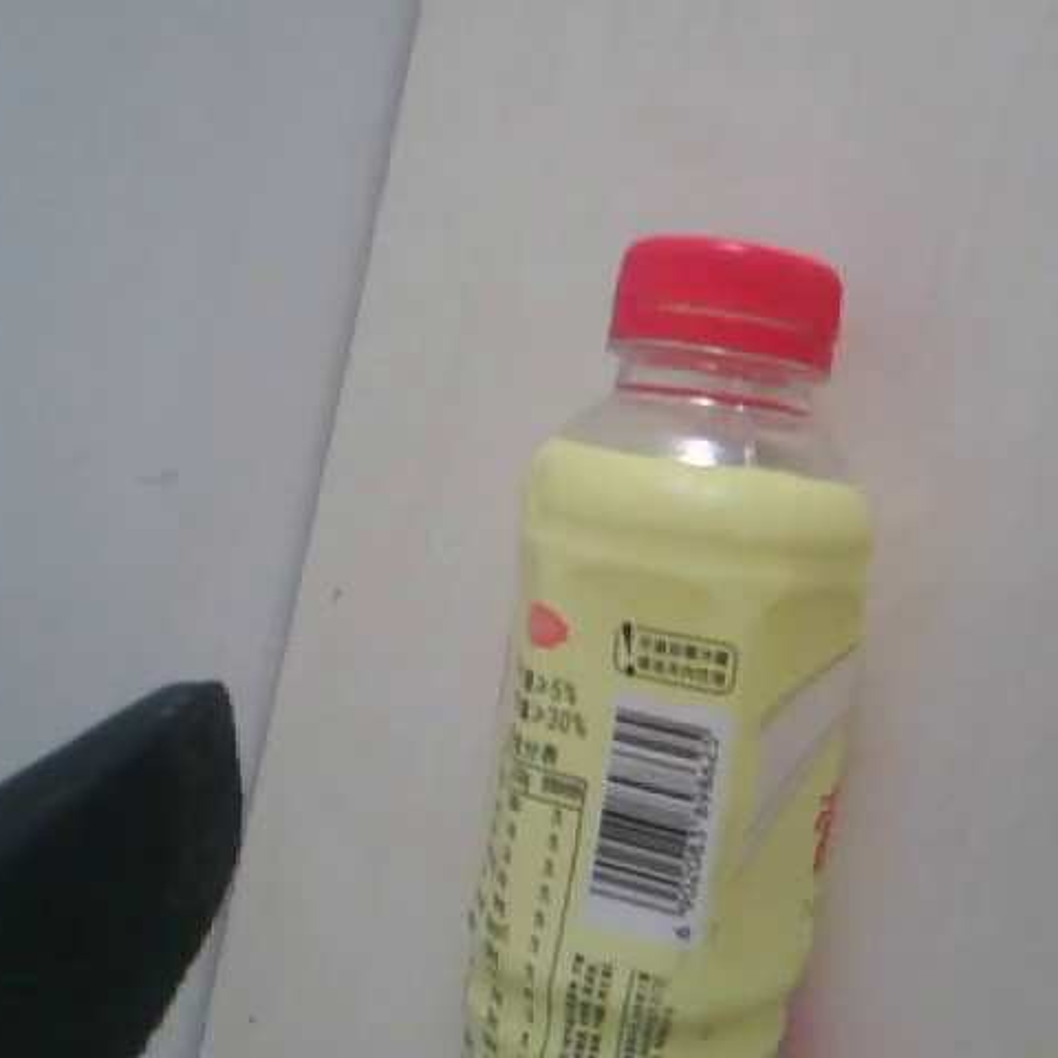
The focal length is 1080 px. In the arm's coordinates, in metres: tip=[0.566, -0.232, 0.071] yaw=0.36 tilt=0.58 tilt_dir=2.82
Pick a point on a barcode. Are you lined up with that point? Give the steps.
Barcode: pixel (655, 821)
Where the gripper would land: (861, 672)
Error right in the picture ≈ -0.024 m
Error up in the picture ≈ -0.021 m
Picture right, in the arm's axes = (cos(yaw), sin(yaw)) = (cos(0.36), sin(0.36)) = (0.936, 0.352)
Picture up, in the arm's axes = (-sin(yaw), cos(yaw)) = (-0.352, 0.936)
Move = error right × picture right + error up × picture up = -0.024 × (0.936, 0.352) + (-0.021) × (-0.352, 0.936) = (-0.015, -0.028) m
Goal = tip + move = (0.566, -0.232) + (-0.015, -0.028) = (0.551, -0.260) m
Distance to move = √((-0.015)² + (-0.028)²) = 0.032 m
Lined up (within 0.02 m)? 0.032 ≥ 0.02, so no
